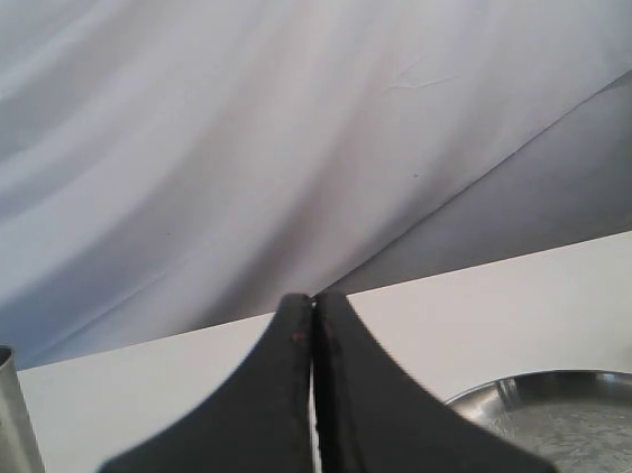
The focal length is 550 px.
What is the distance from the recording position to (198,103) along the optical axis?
0.65m

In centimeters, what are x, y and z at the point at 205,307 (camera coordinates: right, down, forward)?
(-14.8, 9.5, 74.5)

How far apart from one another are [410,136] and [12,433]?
0.52 m

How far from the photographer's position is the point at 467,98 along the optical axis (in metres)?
0.68

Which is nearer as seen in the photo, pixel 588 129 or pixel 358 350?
pixel 358 350

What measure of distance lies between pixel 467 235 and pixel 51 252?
0.54 metres

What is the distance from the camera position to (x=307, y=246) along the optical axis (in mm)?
737

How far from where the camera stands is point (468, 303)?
0.51 meters

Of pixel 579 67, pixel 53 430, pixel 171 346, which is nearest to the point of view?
pixel 53 430

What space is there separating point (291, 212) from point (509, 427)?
43.7 cm

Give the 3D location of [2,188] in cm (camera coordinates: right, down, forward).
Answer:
(-37.3, -5.7, 65.7)

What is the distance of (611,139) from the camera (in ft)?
2.35

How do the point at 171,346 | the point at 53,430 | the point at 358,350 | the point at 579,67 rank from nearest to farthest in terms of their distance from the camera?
the point at 358,350 → the point at 53,430 → the point at 171,346 → the point at 579,67

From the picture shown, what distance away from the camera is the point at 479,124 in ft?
2.29

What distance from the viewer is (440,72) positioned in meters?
0.67

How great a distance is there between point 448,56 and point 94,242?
1.614ft

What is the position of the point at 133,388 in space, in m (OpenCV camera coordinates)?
(-0.167, 0.138, 0.514)

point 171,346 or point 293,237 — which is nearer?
point 171,346

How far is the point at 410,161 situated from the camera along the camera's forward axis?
0.71 m

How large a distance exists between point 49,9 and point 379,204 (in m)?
0.45

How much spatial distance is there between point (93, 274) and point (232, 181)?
0.21 metres

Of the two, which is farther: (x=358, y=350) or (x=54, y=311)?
(x=54, y=311)

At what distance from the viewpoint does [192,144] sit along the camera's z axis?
26.06 inches
